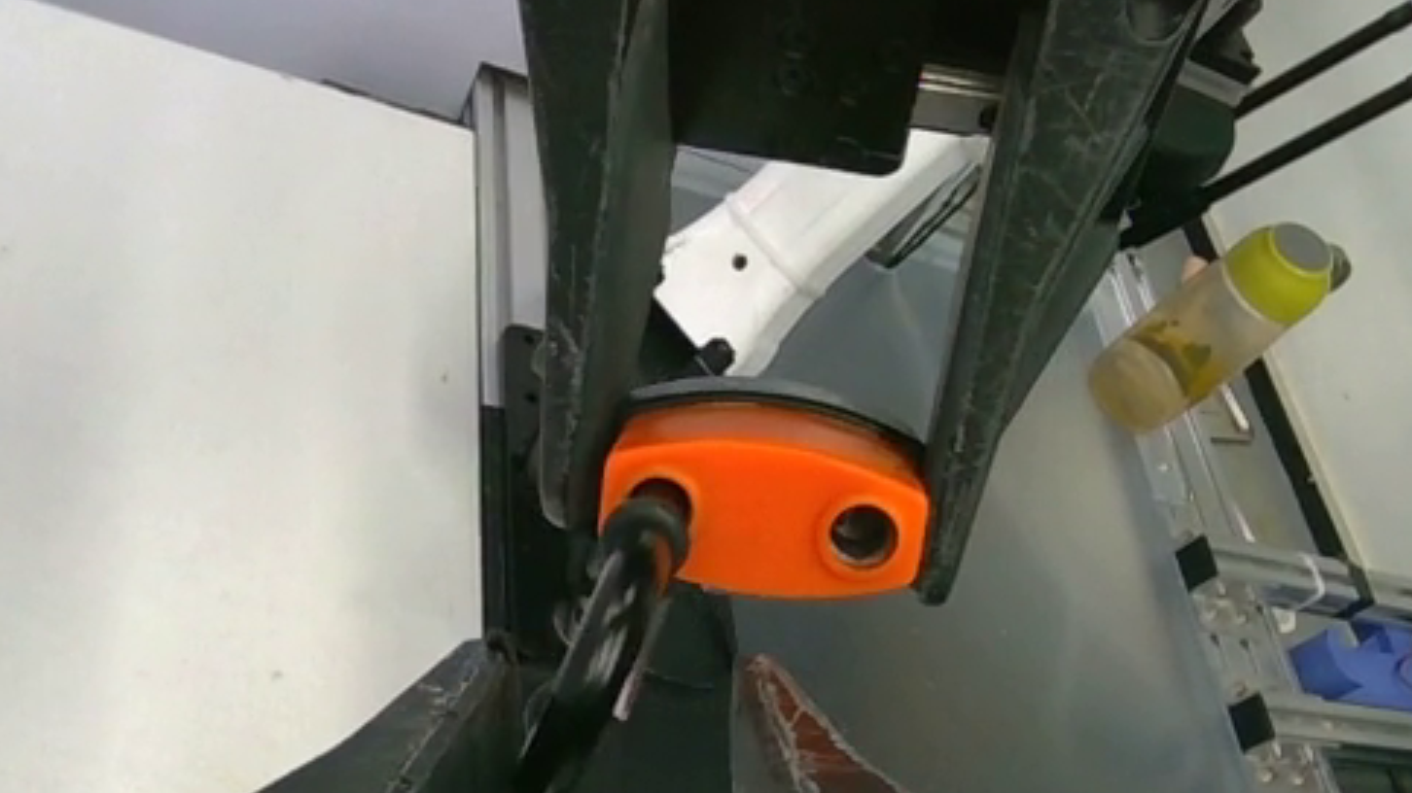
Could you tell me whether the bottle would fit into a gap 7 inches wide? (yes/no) Yes.
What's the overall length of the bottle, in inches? 7.2
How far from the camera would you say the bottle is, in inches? 31.9
